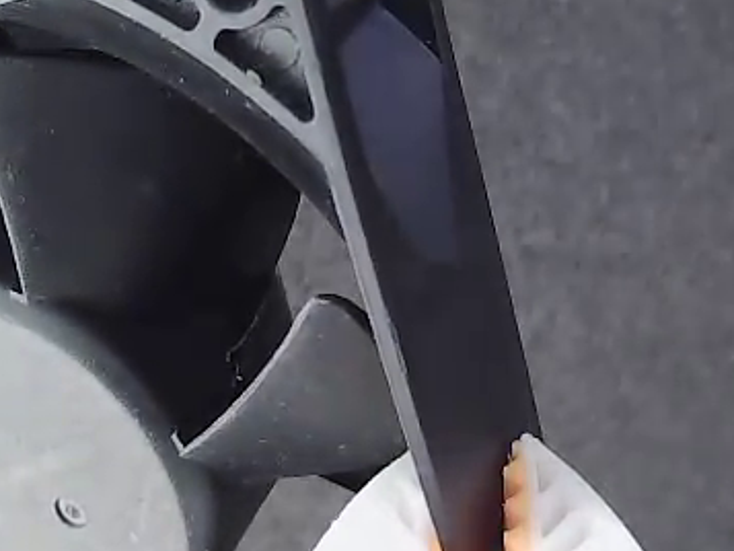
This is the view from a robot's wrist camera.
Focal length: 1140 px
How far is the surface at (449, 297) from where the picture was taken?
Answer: 127 millimetres
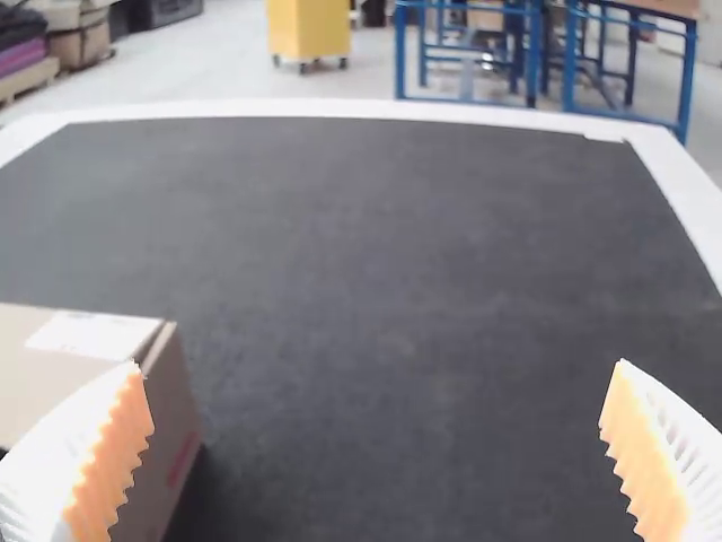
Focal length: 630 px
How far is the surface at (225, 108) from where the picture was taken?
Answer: 1044 millimetres
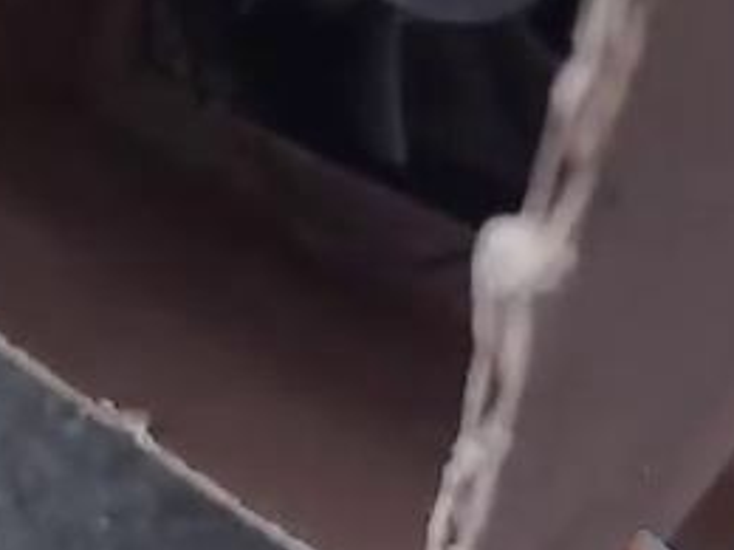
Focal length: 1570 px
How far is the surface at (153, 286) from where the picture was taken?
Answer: 232 millimetres
